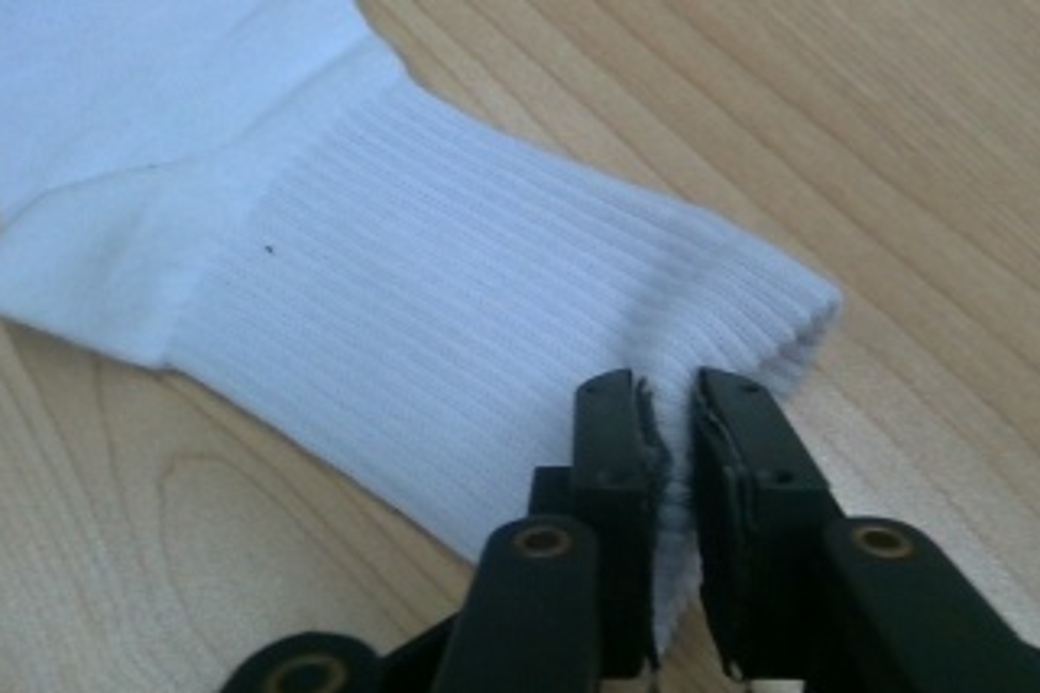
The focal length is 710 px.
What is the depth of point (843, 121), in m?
0.139
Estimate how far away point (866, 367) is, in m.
0.124
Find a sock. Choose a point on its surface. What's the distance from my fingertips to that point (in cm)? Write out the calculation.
Where the fingertips would meet: at (660, 429), depth ≈ 11.2 cm
Sock: at (280, 234), depth ≈ 11.8 cm
Forward = object depth - fingertip depth = 11.8 - 11.2 = 0.6 cm
Right of the fingertips ≈ -6.4 cm
Down from the fingertips ≈ -3.2 cm
Distance = √(forward² + right² + down²) = √(0.6² + (-6.4)² + (-3.2)²) = 7.2 cm
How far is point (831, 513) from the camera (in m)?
0.073
